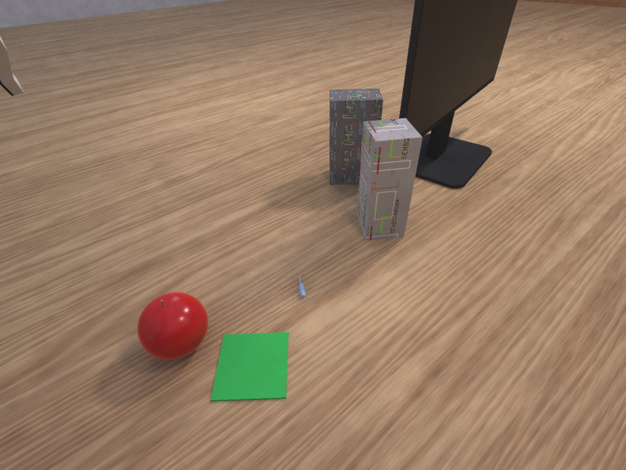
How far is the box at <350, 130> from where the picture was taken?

661mm.

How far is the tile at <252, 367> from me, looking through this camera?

422mm.

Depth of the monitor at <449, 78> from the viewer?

629mm.

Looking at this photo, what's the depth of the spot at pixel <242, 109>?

1106mm.

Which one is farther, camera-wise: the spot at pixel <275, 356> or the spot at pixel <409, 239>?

The spot at pixel <409, 239>.

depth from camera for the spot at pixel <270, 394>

396mm.

